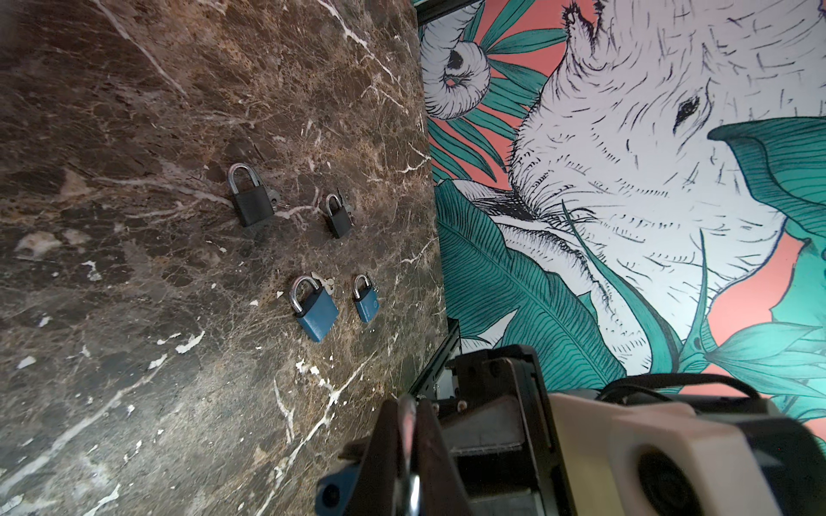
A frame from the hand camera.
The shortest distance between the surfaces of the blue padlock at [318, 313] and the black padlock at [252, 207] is 6.5 cm.
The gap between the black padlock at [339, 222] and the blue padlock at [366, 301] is 6.7 cm.
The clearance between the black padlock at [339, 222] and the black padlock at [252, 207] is 8.5 cm.
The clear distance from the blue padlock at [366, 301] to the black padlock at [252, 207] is 15.3 cm.
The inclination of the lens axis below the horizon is 26 deg.
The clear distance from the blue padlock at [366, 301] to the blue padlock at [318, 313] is 5.5 cm.
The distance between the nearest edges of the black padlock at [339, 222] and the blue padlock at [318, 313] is 6.3 cm.
